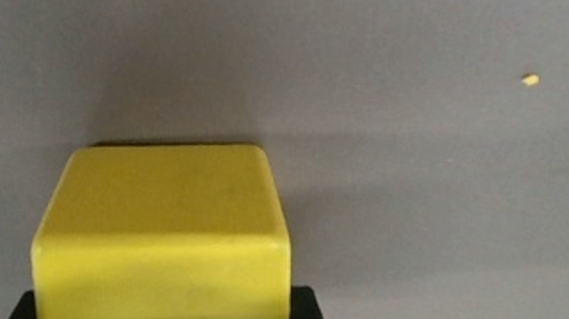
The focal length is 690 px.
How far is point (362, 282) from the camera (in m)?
0.19
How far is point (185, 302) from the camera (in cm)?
13.5
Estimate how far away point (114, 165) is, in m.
0.17
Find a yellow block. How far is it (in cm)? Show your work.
Pixel: (160, 247)
Edge pixels: (36, 297), (289, 297)
Size in pixels = 289 − 36 = 253 px
Actual size ≈ 5.0 cm
Distance from the camera = focal length × actual size ÷ size in pixels = 690 × 5.0 ÷ 253 = 13.6 cm
